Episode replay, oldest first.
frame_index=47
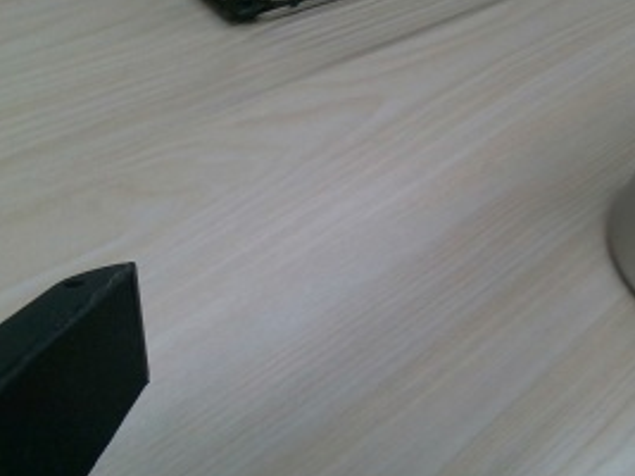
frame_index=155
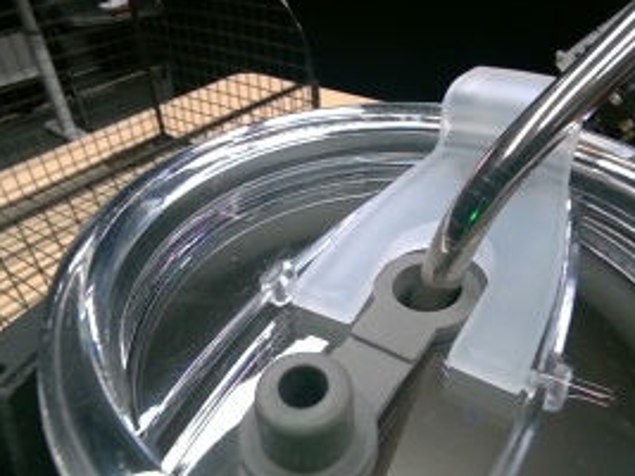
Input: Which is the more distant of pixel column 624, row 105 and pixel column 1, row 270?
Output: pixel column 1, row 270
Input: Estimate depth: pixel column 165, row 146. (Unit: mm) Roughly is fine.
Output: roughly 539 mm
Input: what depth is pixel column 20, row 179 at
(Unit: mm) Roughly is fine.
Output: roughly 493 mm
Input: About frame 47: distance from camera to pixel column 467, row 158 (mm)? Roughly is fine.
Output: roughly 215 mm
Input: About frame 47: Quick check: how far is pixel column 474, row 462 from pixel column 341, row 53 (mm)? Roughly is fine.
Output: roughly 195 mm
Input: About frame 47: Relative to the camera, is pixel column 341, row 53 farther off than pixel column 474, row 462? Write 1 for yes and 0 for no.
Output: 1
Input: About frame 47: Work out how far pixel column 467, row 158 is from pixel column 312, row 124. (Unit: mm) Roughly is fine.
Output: roughly 67 mm
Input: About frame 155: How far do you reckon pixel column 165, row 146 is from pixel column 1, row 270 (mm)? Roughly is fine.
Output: roughly 208 mm
